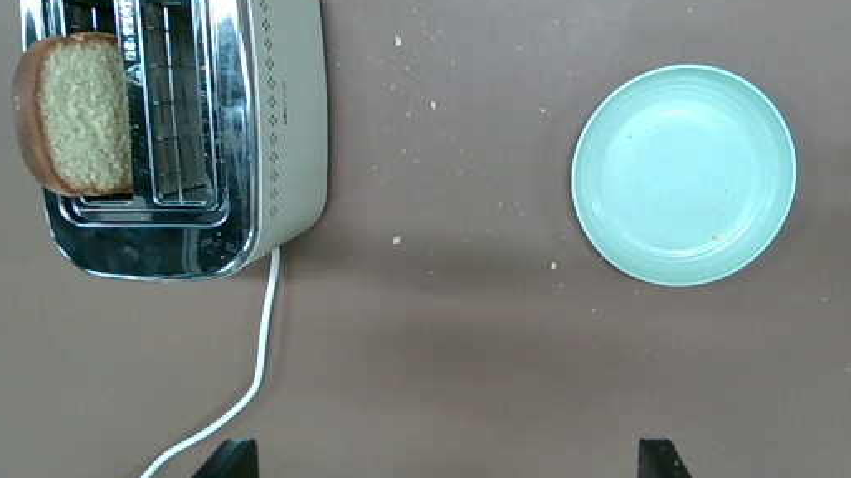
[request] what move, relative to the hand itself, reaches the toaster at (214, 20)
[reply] Reaching the toaster means the fingers travel 0.167 meters left, 0.161 meters up and 0.259 meters forward.
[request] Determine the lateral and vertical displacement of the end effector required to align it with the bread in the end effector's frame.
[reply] To face the bread head-on, the hand should translate 0.254 meters left and 0.114 meters up.
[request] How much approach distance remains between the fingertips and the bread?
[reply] Along the gripper's pointing direction, the bread lies ahead of the fingertips by 0.247 meters.
